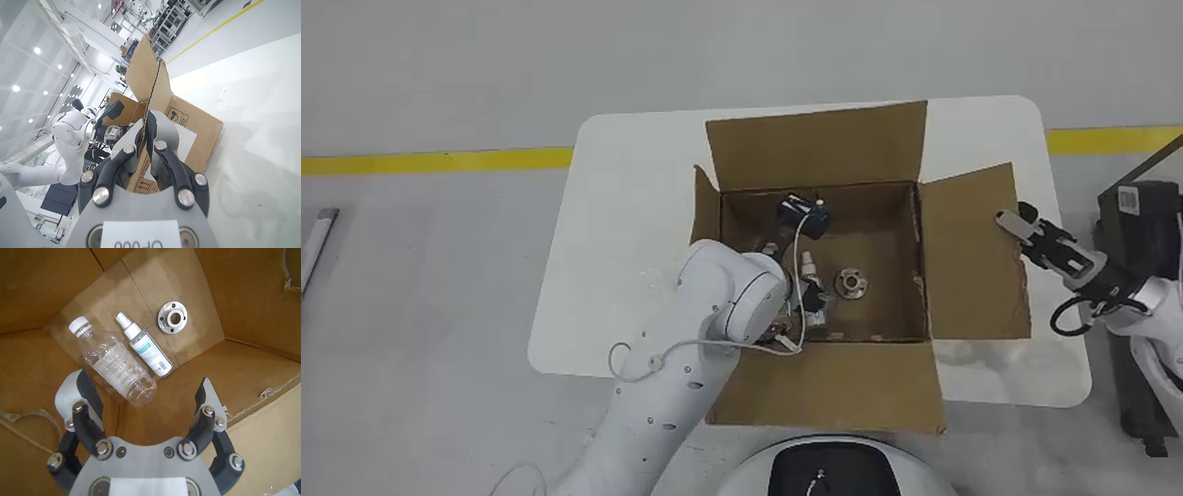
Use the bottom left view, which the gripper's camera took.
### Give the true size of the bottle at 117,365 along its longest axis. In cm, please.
Around 19.3 cm.

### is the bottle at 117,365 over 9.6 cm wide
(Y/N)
N.

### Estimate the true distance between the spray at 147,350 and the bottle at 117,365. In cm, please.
Around 5.9 cm.

